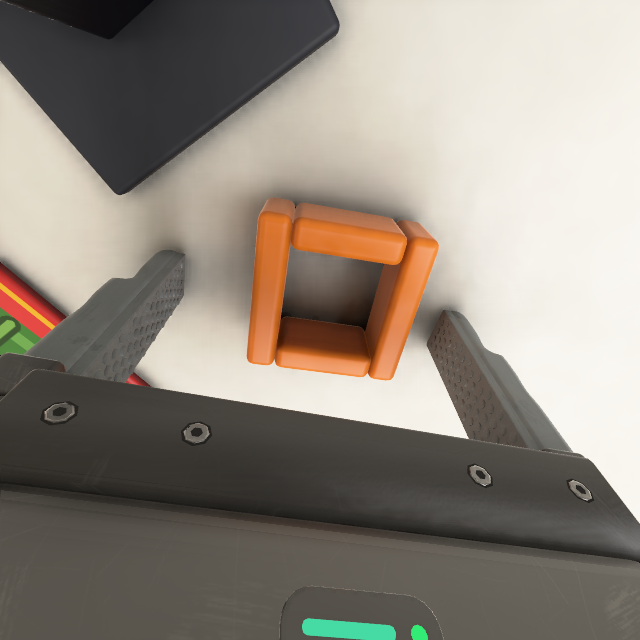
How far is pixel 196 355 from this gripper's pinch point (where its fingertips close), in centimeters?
6.3

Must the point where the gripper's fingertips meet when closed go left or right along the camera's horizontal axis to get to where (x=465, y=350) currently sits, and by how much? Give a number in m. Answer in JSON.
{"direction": "right", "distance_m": 0.056}

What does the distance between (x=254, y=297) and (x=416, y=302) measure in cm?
5.7

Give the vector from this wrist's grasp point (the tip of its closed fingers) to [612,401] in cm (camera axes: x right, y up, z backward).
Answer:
(15.6, -5.1, -3.3)

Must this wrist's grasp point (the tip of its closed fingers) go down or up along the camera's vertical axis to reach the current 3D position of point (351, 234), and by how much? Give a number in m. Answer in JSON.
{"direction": "up", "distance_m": 0.019}

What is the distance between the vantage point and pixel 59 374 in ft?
0.198

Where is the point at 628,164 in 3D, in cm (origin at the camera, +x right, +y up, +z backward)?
(11.1, 5.6, -12.7)

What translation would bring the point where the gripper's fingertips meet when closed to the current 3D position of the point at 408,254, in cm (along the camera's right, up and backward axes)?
(3.1, 1.4, 3.6)

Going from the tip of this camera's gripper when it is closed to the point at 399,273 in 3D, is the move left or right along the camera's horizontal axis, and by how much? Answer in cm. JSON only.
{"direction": "right", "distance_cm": 2.9}

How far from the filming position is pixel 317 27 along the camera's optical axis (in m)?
0.100

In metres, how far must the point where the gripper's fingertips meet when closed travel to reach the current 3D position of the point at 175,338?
0.067

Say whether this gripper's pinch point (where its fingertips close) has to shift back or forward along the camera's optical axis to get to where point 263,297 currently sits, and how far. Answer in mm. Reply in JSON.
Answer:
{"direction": "back", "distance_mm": 30}

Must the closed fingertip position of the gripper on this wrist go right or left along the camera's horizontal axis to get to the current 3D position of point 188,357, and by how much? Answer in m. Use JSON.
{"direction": "left", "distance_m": 0.060}

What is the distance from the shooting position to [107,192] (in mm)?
129

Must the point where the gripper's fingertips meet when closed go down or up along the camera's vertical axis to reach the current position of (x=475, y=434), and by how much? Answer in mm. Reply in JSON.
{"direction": "down", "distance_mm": 45}

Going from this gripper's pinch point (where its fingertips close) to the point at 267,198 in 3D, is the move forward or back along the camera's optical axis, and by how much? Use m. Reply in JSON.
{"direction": "back", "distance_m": 0.022}

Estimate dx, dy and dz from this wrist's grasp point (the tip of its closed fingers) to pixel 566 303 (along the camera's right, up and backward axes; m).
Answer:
(0.111, 0.000, -0.003)

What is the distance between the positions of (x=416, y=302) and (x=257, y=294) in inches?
2.20

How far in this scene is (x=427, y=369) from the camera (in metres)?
0.172

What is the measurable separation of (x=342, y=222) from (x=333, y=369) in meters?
0.057
